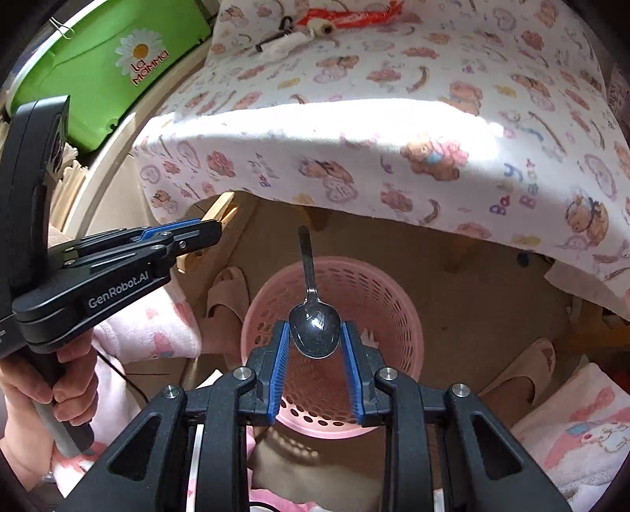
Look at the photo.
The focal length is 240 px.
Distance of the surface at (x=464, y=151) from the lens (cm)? Approximately 9.2 centimeters.
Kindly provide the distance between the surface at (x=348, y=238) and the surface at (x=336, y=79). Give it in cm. Approximately 43.5 centimeters.
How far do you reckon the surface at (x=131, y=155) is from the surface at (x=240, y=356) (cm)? Approximately 46.5 centimeters.
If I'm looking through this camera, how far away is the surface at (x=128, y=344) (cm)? Approximately 27.4 centimeters.
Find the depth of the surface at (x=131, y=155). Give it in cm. Approximately 29.6 centimeters.
